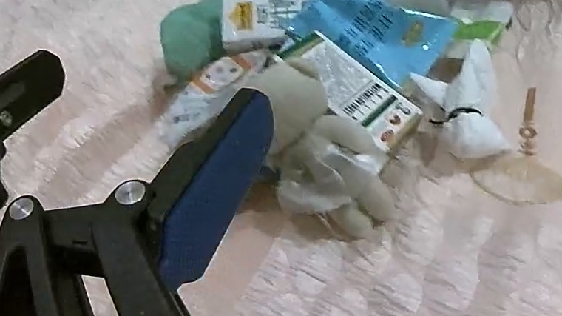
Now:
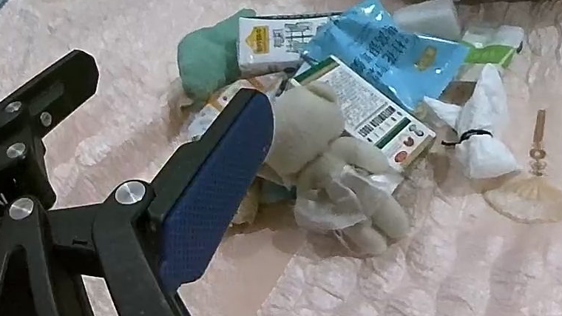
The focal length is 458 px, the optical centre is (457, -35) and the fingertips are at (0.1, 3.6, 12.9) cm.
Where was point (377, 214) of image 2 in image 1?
[362, 196]
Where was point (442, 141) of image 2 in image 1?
[429, 119]
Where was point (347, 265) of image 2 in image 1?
[332, 248]
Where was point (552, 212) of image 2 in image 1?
[542, 193]
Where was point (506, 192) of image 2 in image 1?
[495, 171]
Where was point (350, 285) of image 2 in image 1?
[335, 268]
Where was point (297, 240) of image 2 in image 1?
[280, 222]
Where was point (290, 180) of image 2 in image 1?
[274, 160]
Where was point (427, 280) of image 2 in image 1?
[412, 263]
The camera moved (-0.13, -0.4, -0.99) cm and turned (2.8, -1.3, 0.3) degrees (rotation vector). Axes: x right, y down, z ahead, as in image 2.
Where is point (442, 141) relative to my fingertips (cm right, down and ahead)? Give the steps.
In image 1: (429, 119)
Lens distortion: small
Without the rotation = (429, 119) rotated by (-2.8, 1.3, -0.3) degrees = (440, 144)
Disparity in y = 144 - 141 = 3 px, too small to triangulate
Depth by eye ~ 32.6 cm
Right of the camera ~ -1.1 cm
Down from the camera ~ 13.2 cm
From the fingertips = (right, down, depth) - fingertips = (-1.1, 13.2, 32.6) - (0.1, 3.6, 12.9) = (-1.2, 9.6, 19.7) cm
Between the fingers? no
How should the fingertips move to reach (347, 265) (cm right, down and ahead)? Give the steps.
In image 1: (332, 248)
Lens distortion: too large to triangulate
Depth by eye ~ 23.7 cm
Right of the camera ~ -6.9 cm
Down from the camera ~ 18.9 cm
From the fingertips = (right, down, depth) - fingertips = (-6.9, 18.9, 23.7) - (0.1, 3.6, 12.9) = (-7.0, 15.3, 10.8) cm
Between the fingers? no
